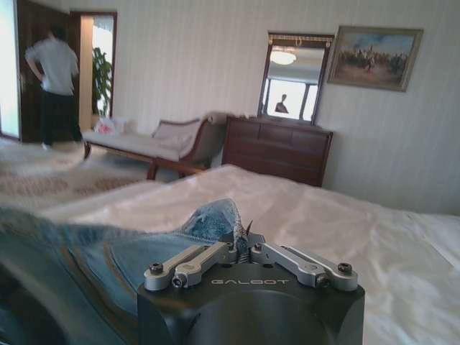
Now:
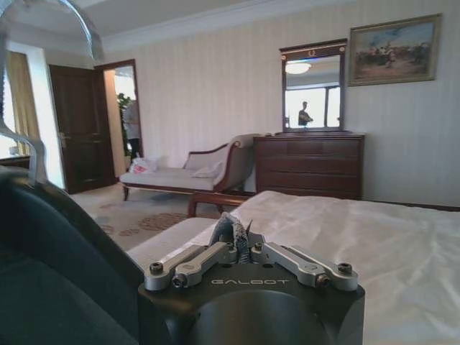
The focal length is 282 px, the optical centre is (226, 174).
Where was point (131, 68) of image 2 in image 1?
[112, 22]
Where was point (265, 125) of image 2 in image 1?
[241, 107]
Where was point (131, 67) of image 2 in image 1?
[112, 20]
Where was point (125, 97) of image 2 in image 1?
[101, 52]
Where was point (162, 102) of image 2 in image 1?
[139, 64]
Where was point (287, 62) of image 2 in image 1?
[273, 47]
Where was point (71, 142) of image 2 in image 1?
[32, 88]
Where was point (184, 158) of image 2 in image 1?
[153, 126]
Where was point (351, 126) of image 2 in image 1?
[322, 121]
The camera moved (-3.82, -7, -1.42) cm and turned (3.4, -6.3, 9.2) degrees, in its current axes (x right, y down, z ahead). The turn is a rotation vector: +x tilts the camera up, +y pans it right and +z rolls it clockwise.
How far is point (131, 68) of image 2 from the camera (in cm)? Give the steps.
In image 1: (112, 22)
Lens distortion: small
Corrected for the turn = (112, 22) rotated by (-3.4, 6.3, -9.2) degrees = (129, 65)
Parallax in y = 65 - 68 = -3 px, too small to triangulate
Depth by eye ~ 439.8 cm
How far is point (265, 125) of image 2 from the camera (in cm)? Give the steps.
In image 1: (241, 107)
Lens distortion: small
Corrected for the turn = (241, 107) rotated by (-3.4, 6.3, -9.2) degrees = (262, 120)
Parallax in y = 120 - 125 = -5 px, too small to triangulate
Depth by eye ~ 362.8 cm
